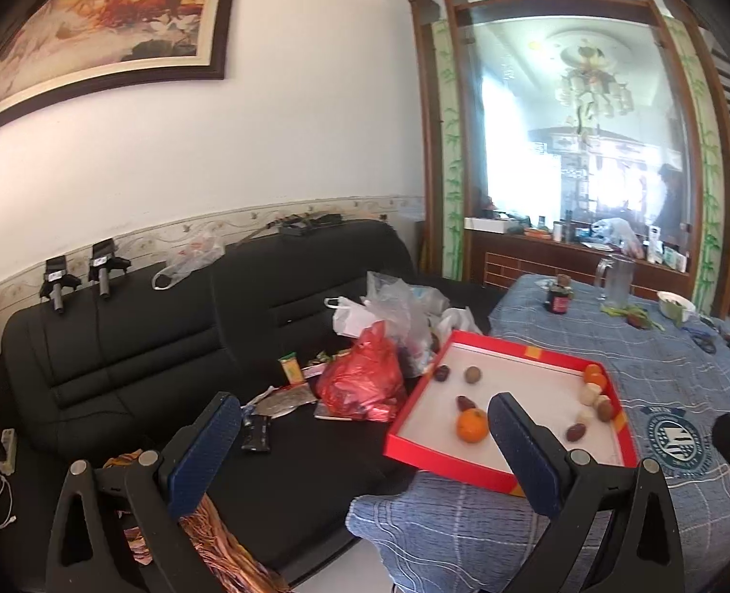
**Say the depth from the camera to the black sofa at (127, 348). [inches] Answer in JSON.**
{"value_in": 25.0}

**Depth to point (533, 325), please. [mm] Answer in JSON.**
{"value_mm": 528}

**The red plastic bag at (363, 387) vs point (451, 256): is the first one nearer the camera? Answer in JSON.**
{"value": true}

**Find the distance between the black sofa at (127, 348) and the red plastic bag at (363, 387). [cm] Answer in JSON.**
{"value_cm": 68.1}

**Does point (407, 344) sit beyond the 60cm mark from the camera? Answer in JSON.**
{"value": true}

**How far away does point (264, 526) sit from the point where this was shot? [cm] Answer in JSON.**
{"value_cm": 45.3}

